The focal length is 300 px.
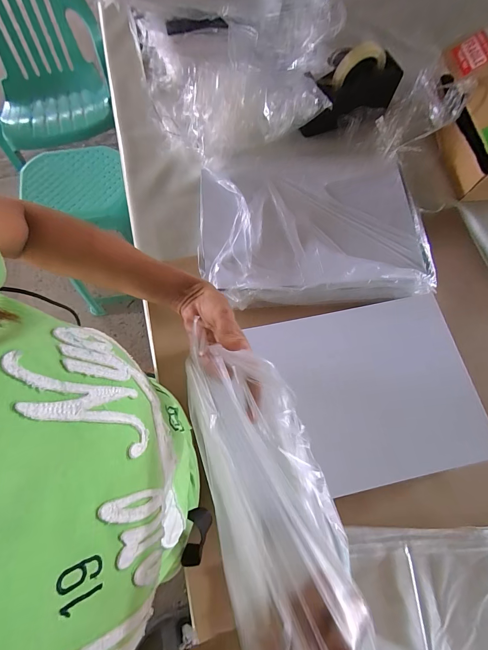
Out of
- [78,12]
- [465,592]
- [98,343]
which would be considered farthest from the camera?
[78,12]

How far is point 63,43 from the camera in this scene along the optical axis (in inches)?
58.37

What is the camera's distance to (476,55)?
1.833ft

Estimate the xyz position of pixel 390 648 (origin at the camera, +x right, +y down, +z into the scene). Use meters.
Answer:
(0.180, 0.397, 0.371)

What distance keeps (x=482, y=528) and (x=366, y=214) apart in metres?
0.514

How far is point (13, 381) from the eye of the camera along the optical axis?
6.44 inches

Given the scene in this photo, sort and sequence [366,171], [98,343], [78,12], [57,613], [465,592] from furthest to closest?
[78,12] > [366,171] > [465,592] > [98,343] > [57,613]

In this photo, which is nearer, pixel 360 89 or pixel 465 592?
pixel 465 592

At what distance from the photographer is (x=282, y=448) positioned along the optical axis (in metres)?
0.248

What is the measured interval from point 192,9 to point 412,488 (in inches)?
33.54

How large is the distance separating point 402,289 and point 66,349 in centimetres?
49.7

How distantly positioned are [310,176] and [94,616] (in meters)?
0.646

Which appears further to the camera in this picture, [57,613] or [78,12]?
[78,12]

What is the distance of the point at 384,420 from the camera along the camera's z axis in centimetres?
42.5

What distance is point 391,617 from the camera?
0.385 m

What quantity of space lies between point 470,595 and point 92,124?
1904 mm

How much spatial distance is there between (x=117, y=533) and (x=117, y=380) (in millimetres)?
97

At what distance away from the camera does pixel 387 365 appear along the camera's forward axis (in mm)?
437

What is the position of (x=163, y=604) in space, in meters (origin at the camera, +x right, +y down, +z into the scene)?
(-0.121, 0.419, 0.454)

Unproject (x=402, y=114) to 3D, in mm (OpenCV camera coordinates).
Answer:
(304, -403, 579)

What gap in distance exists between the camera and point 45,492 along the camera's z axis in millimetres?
162

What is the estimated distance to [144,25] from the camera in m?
0.598
